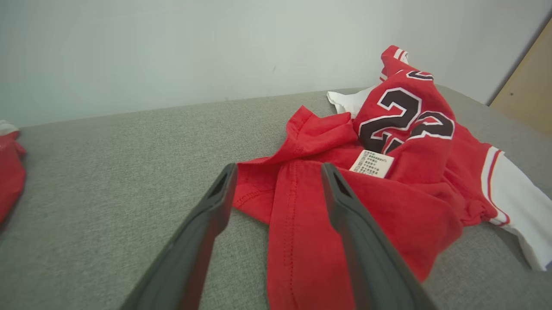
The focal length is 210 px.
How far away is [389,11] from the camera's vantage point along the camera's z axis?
519mm

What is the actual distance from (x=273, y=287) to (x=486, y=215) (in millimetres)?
190

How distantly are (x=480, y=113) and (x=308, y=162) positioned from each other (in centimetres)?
46.3

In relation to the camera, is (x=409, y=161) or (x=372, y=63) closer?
(x=409, y=161)

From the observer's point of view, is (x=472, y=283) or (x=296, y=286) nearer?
(x=296, y=286)

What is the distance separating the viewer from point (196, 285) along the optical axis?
0.063m

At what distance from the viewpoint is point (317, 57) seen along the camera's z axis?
1.688ft

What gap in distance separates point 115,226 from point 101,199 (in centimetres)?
3.2

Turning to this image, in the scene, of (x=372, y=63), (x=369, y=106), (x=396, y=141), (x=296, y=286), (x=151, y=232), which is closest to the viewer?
(x=296, y=286)

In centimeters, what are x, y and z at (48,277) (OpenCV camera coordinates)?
(-13.5, 7.7, 11.5)

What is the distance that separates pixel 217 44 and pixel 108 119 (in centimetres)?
24.1

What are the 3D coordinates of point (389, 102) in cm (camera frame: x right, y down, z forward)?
(11.2, -4.5, 20.3)

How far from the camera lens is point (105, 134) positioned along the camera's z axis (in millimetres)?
233

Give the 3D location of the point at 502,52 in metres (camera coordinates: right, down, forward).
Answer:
(0.991, -0.420, 0.843)

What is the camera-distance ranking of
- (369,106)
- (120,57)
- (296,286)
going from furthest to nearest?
(120,57) → (369,106) → (296,286)

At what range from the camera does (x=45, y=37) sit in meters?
0.300

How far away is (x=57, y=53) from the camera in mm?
316

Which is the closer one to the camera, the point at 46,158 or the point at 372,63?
the point at 46,158

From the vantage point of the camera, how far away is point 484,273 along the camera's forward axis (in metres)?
0.150

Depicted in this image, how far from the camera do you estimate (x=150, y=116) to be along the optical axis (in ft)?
0.915

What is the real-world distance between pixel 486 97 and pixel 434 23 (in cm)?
73.9

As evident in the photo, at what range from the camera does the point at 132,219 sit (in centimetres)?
14.9

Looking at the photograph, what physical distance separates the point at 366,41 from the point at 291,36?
223mm
